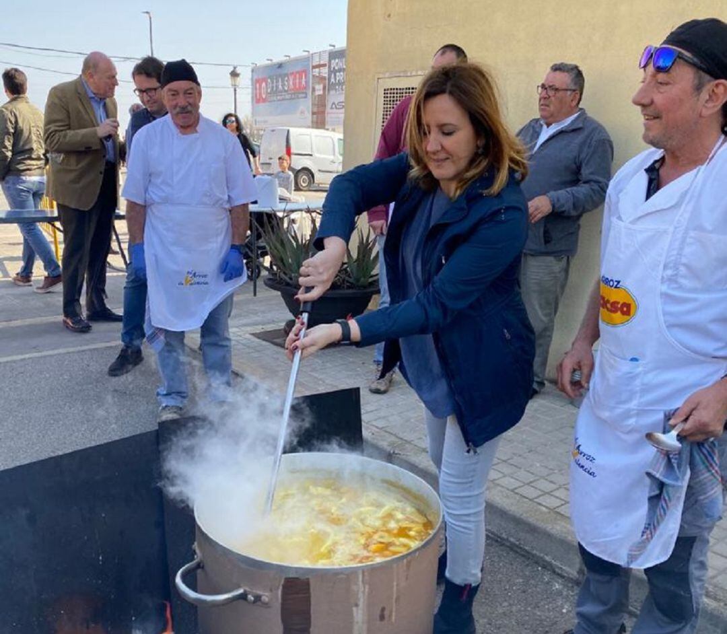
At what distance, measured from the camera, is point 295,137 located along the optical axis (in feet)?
81.7

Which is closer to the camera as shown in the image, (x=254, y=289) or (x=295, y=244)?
(x=295, y=244)

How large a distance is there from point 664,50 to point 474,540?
1578 mm

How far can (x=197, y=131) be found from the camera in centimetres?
394

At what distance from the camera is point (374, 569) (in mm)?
1625

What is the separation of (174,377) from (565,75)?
2.94 metres

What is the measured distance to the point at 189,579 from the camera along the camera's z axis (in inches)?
89.2

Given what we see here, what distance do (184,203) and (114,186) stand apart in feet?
8.03

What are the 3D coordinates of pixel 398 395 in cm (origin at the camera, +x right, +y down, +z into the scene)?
(24, 53, 455)

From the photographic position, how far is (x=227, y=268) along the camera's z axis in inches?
160

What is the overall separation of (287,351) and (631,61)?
10.8ft

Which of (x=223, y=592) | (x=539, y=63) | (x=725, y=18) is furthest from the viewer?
(x=539, y=63)

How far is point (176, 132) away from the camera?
12.8ft

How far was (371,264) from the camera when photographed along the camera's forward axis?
17.3 feet

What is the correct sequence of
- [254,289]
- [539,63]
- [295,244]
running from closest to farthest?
[539,63] → [295,244] → [254,289]

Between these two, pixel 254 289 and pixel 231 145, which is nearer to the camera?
pixel 231 145

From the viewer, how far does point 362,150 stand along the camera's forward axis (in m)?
6.30

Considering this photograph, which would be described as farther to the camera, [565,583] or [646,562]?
[565,583]

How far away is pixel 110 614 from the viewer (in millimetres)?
2164

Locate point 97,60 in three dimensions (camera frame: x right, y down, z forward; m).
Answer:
(-2.18, -2.10, 5.53)

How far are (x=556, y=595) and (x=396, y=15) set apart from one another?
15.6 ft

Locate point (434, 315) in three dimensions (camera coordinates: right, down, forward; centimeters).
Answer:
(20, 0, 188)

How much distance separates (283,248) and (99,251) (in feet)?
6.11
